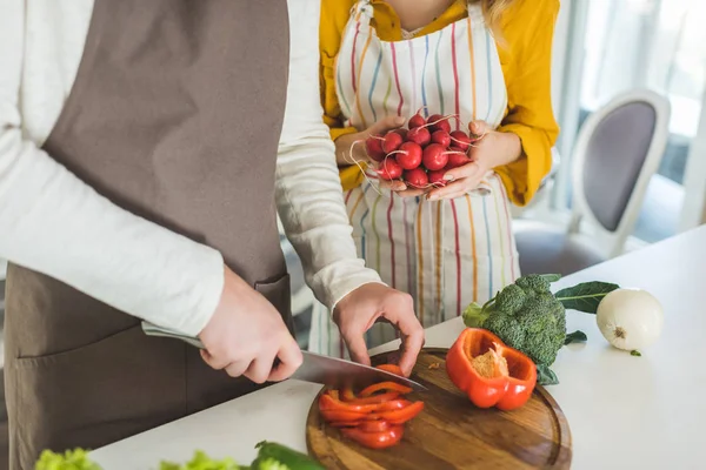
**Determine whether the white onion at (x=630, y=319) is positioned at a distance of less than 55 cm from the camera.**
No

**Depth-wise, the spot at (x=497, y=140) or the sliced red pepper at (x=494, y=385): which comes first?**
The sliced red pepper at (x=494, y=385)

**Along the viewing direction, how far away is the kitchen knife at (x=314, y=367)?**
120.3 cm

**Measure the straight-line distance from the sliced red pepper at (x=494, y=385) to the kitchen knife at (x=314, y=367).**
19.0 cm

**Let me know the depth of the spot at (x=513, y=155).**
166.0 cm

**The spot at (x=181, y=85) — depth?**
114.4 cm

